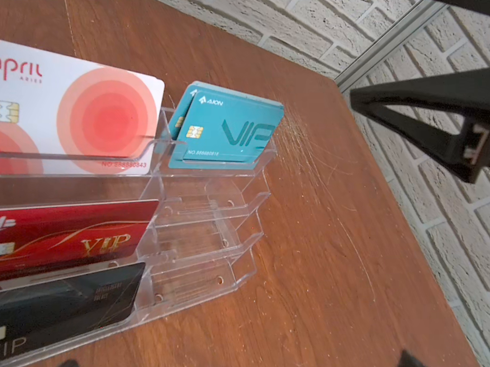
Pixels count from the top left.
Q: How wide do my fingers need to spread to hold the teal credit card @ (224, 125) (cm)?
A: Around 5.4 centimeters across.
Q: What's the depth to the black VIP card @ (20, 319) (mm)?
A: 156 millimeters, roughly.
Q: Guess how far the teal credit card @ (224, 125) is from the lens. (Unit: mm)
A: Around 223 millimeters.
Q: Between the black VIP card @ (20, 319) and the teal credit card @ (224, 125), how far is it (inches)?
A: That's roughly 6.1 inches.
